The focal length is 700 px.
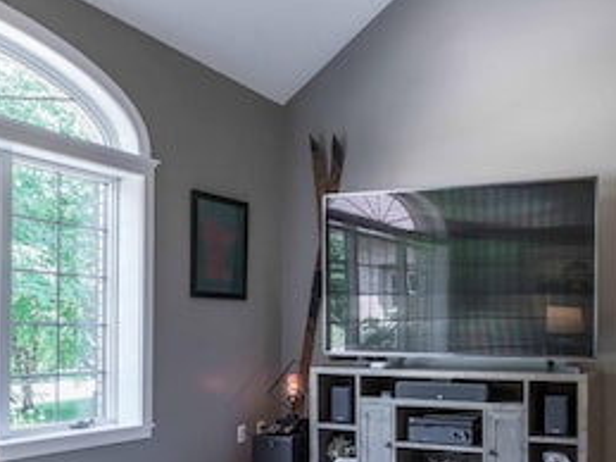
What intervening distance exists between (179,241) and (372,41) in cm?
197

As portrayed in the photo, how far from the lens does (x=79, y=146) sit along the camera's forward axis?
4224mm

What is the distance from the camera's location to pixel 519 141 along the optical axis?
455 cm

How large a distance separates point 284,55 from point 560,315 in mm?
2630

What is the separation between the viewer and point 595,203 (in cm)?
391

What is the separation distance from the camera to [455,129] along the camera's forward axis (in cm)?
483

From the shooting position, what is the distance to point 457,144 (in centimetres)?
481

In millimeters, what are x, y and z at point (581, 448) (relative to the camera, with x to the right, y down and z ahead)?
(1546, 1235, 3677)

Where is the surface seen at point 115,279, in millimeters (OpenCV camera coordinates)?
(-1073, 316, 4541)

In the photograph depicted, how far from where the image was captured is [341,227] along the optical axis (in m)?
4.90

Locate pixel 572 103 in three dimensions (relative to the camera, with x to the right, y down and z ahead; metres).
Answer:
(1.69, -0.83, 4.40)

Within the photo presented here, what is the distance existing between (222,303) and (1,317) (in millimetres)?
1403

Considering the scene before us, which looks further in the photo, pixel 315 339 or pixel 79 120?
pixel 315 339

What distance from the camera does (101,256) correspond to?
4.53 meters

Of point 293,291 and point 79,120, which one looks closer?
point 79,120

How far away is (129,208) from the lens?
14.9 ft

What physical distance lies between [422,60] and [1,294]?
2.95 meters

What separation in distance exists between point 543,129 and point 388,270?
136 centimetres

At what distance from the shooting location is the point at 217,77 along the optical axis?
5.10m

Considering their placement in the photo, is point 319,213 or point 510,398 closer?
point 510,398

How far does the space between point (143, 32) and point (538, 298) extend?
9.10 feet
